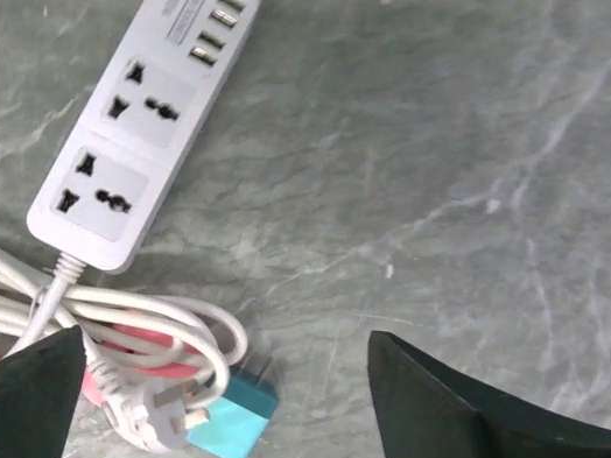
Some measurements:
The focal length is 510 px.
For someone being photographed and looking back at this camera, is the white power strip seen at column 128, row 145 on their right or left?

right

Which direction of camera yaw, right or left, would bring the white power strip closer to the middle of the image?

left

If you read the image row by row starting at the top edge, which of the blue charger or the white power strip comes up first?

the white power strip

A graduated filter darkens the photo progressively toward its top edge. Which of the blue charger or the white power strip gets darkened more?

the white power strip

